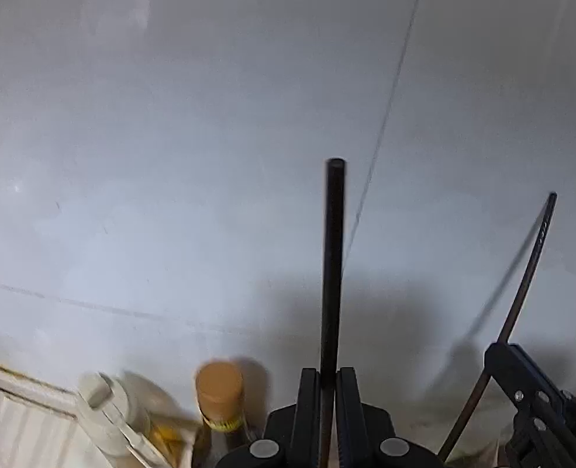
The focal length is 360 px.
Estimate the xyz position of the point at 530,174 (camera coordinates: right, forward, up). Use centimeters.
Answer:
(12.8, 15.9, 3.7)

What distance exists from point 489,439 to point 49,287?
17.42 inches

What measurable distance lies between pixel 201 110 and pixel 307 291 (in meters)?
0.13

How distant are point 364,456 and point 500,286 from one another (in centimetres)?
18.9

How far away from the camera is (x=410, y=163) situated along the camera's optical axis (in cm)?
16.8

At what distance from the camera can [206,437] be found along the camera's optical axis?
27.4 centimetres

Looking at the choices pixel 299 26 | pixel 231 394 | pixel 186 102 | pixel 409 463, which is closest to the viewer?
pixel 409 463

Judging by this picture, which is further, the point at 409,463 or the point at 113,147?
the point at 113,147

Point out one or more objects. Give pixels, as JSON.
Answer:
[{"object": "dark chopstick", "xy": [334, 262]}]

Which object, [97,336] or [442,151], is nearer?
[442,151]

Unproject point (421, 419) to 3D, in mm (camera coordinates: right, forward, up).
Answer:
(133, 306, -184)

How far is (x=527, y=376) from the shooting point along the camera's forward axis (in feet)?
0.43

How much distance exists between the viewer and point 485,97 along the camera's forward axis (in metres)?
0.14

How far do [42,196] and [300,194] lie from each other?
0.557 feet

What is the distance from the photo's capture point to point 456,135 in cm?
15.5

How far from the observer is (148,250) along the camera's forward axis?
0.22 metres

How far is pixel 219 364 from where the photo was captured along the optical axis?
0.731 feet

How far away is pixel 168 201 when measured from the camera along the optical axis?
0.637 ft
